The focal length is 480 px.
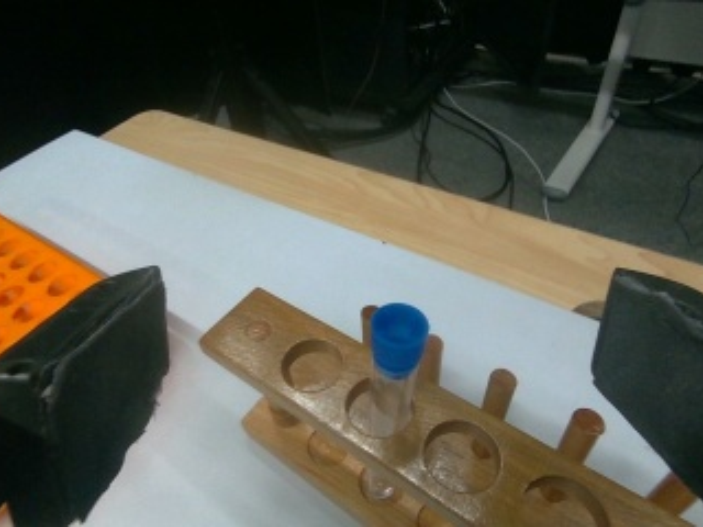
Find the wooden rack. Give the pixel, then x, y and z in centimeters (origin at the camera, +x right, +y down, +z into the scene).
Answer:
[482, 449], at (4.1, 5.9, 15.2)

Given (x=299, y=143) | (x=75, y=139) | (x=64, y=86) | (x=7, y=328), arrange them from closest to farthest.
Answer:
(x=7, y=328), (x=75, y=139), (x=64, y=86), (x=299, y=143)

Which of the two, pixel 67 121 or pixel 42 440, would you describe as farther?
pixel 67 121

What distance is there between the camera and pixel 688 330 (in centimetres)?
7.0

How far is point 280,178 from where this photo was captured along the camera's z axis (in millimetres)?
447

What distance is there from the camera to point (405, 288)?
0.311 meters

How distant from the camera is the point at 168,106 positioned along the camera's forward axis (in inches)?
56.94

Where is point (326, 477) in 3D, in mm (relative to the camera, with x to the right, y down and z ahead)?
(-11, 97, 215)

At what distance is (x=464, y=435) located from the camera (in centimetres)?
15.6

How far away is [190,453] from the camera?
9.56 inches

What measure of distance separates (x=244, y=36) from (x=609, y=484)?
1.567m

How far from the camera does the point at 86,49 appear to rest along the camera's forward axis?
115.6 centimetres

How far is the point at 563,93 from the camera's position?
174.5 centimetres

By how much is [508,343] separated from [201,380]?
17.8 centimetres

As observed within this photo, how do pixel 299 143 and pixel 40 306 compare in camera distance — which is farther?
pixel 299 143

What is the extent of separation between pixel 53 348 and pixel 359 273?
0.879 feet

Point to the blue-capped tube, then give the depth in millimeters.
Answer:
(396,367), 138 millimeters

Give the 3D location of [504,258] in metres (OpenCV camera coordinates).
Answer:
(0.110, -0.004, 0.351)

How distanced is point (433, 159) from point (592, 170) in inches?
17.98
